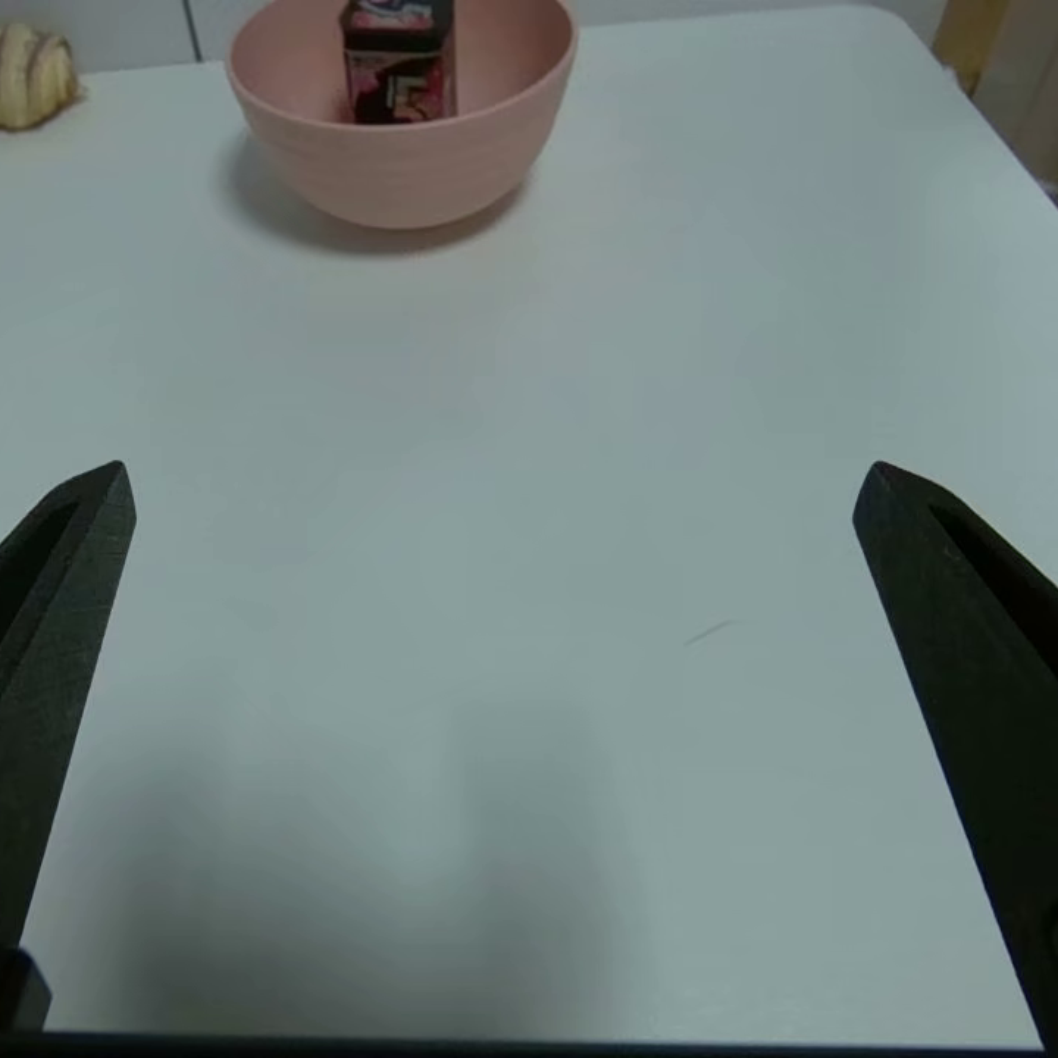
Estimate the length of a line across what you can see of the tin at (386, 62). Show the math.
True size ≈ 4.6 cm
Opposite edges: (344, 62), (454, 62)
Size in pixels = 454 - 344 = 110 px
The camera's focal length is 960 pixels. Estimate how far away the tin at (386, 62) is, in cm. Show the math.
Distance = focal length · true size / size in pixels = 960 · 4.6 / 110 = 40.1 cm
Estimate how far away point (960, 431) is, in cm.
34.2
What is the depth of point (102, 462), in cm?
36.3
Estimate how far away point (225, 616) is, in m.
0.316
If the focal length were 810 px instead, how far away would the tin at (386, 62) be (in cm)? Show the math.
Distance = focal length · true size / size in pixels = 810 · 4.6 / 110 = 33.9 cm
